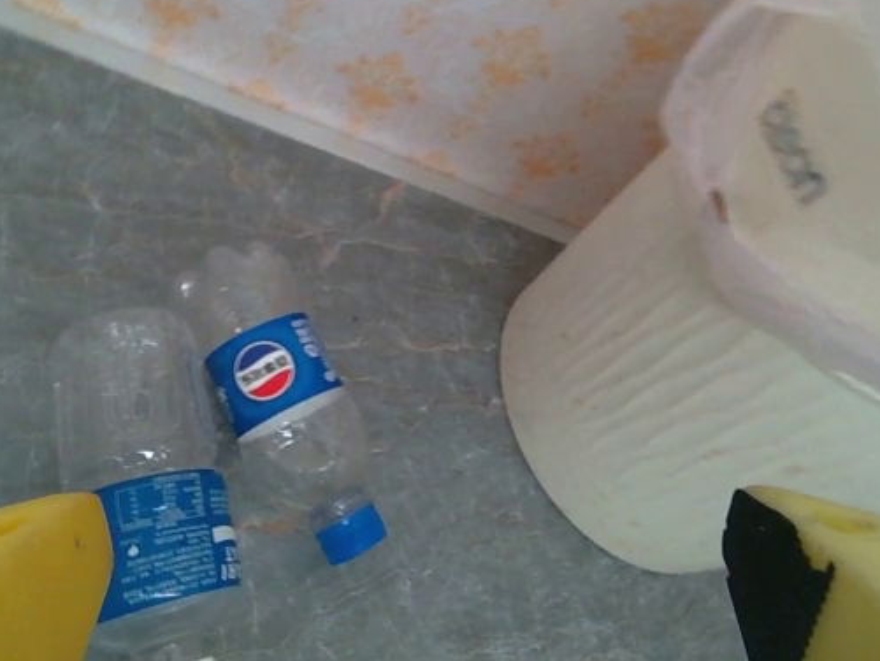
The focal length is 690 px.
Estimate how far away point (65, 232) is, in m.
0.362
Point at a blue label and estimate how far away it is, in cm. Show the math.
Location: (171, 519)
Edge pixels: (148, 477), (171, 600)
Apparent span = sqrt((171 - 148)**2 + (600 - 477)**2) = 125 px
Real span ~ 4.4 cm
Depth = focal length * real span / apparent span = 690 * 4.4 / 125 = 24.3 cm
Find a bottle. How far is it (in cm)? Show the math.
Location: (295, 419)
Edge pixels: (223, 247), (349, 560)
Apparent span = sqrt((349 - 223)**2 + (560 - 247)**2) = 337 px
Real span ~ 15.6 cm
Depth = focal length * real span / apparent span = 690 * 15.6 / 337 = 31.9 cm
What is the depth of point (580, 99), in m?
0.484
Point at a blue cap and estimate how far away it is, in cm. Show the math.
Location: (362, 531)
Edge pixels: (323, 552), (381, 519)
Apparent span = sqrt((381 - 323)**2 + (552 - 519)**2) = 67 px
Real span ~ 3.0 cm
Depth = focal length * real span / apparent span = 690 * 3.0 / 67 = 30.9 cm
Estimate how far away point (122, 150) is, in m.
0.404
